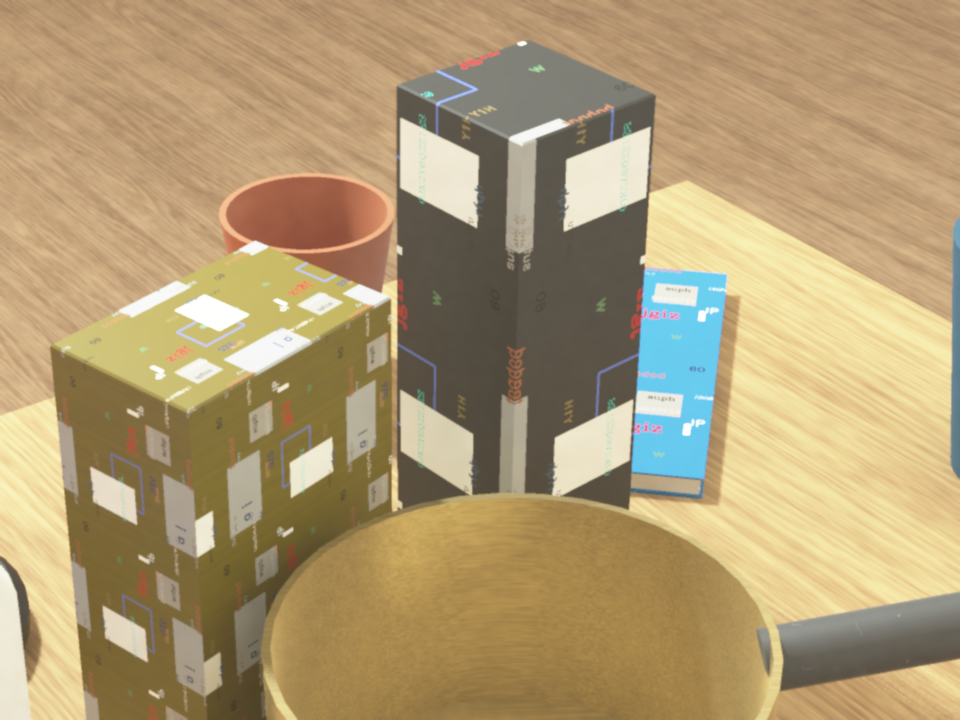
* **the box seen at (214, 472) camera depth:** 0.72m
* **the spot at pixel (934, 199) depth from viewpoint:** 3.29m
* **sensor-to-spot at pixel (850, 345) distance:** 1.07m
